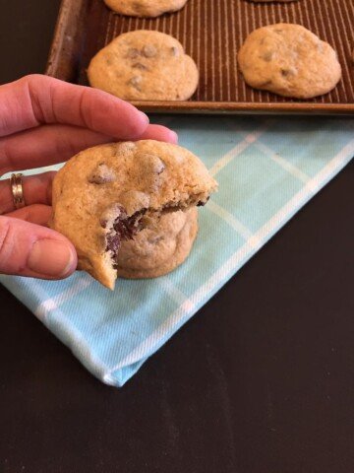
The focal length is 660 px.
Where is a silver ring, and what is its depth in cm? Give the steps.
Pixel: (17, 190)
Opposite edges: (14, 173), (20, 208)
Size in the image = sqrt((20 - 14)**2 + (208 - 173)**2) = 36 px
True size ~ 1.6 cm
Depth = focal length * true size / size in the image = 660 * 1.6 / 36 = 29.3 cm
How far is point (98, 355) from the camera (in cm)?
26.9
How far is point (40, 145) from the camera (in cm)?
30.4
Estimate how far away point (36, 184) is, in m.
0.30
